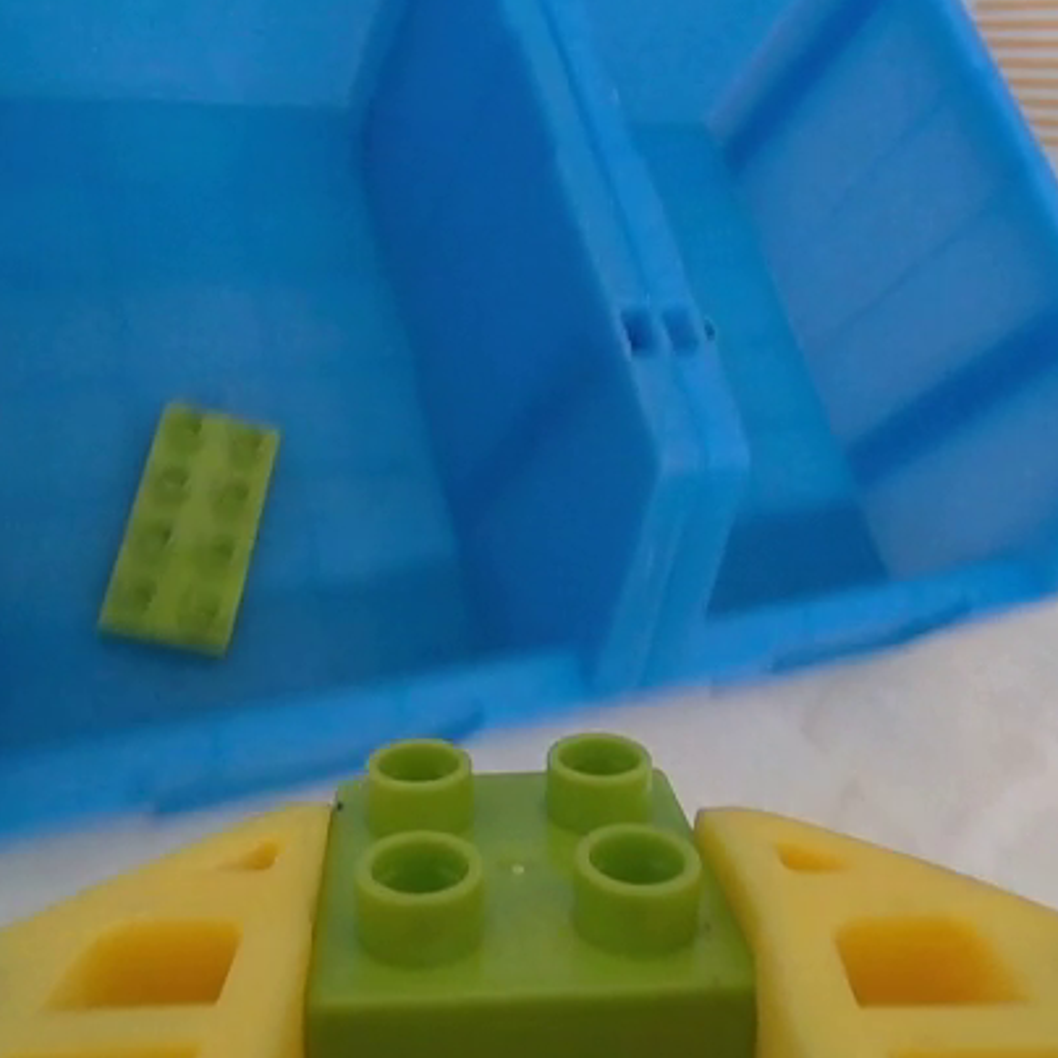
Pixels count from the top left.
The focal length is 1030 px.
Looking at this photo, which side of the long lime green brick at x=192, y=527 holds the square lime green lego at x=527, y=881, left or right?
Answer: right
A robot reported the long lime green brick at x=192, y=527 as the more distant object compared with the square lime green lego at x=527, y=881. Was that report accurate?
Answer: yes
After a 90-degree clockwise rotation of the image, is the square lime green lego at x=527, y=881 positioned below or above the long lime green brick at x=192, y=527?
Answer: below
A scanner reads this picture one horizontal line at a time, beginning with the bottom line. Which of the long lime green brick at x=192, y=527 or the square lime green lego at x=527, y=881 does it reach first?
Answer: the square lime green lego
